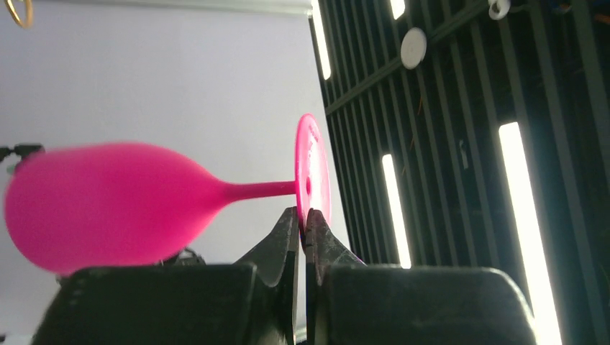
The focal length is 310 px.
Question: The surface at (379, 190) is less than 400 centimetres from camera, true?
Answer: yes

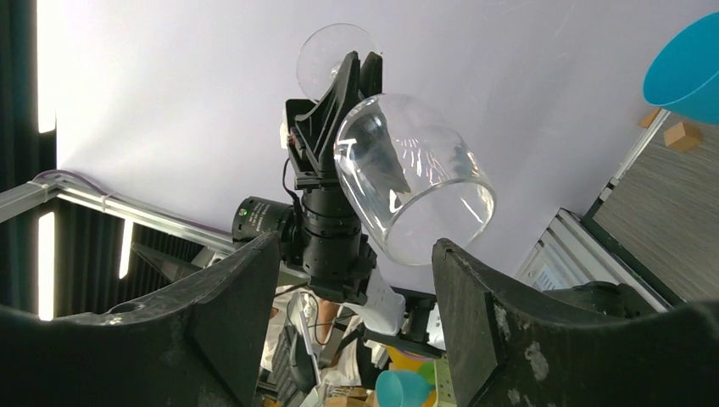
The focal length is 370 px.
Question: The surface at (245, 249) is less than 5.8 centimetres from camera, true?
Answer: no

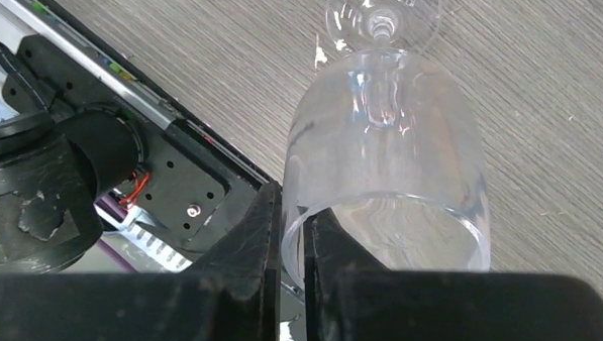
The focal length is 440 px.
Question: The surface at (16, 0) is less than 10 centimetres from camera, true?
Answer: no

